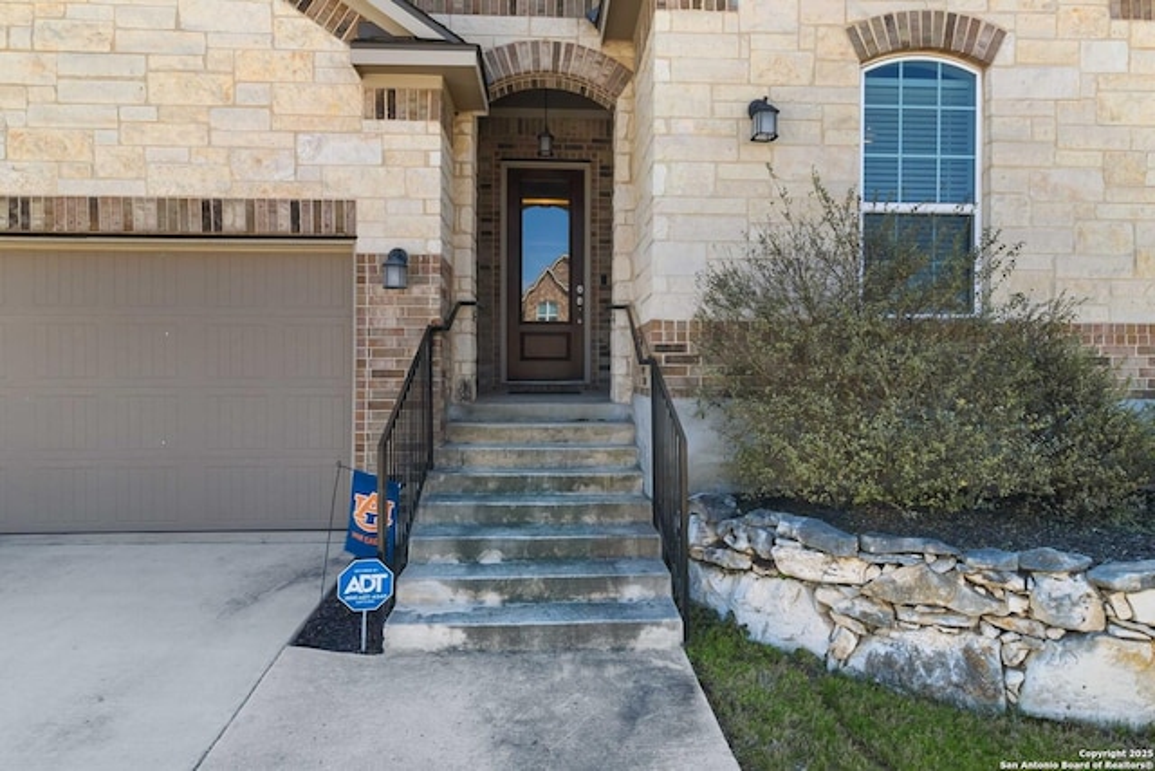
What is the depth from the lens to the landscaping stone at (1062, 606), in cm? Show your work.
Opposite edges: (1029, 603), (1103, 603)
Real span parallel to the image plane ≈ 35.1 cm
Span in the image = 1103 - 1029 = 74 px
Focal length ≈ 730 px
Depth = focal length × real span / span in the image = 730 × 35.1 / 74 = 346.3 cm
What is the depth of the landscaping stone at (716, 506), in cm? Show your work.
Opposite edges: (689, 507), (738, 507)
Real span parallel to the image plane ≈ 28.7 cm
Span in the image = 738 - 689 = 49 px
Depth = focal length × real span / span in the image = 730 × 28.7 / 49 = 427.6 cm
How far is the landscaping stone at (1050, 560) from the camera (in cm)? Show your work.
Opposite edges: (1017, 561), (1092, 561)
Real span parallel to the image plane ≈ 36.0 cm
Span in the image = 1092 - 1017 = 75 px
Depth = focal length × real span / span in the image = 730 × 36.0 / 75 = 350.4 cm
